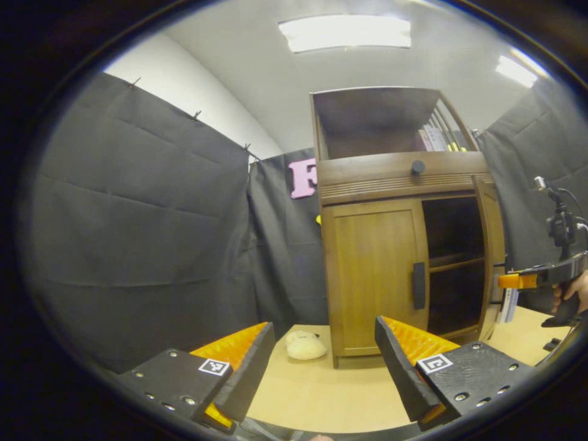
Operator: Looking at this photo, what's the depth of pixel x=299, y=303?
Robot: 1250 millimeters
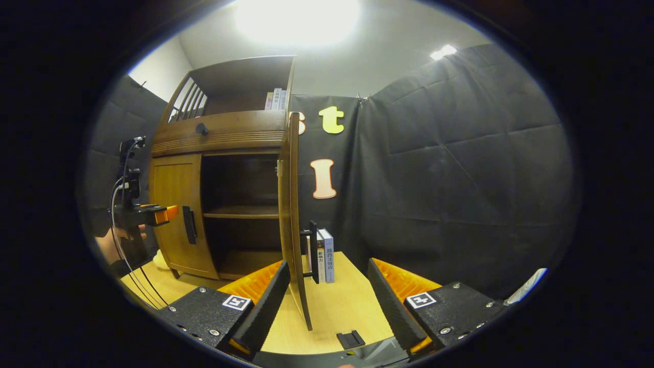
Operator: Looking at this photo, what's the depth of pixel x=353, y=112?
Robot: 1235 millimeters
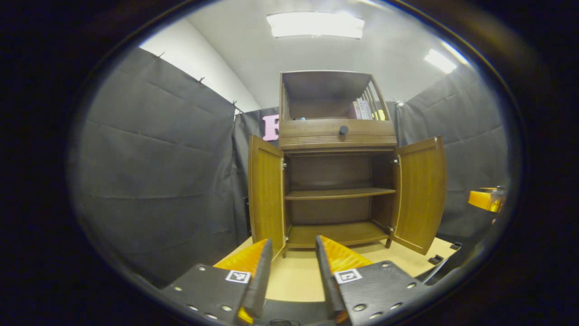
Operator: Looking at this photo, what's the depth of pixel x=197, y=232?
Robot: 839 millimeters
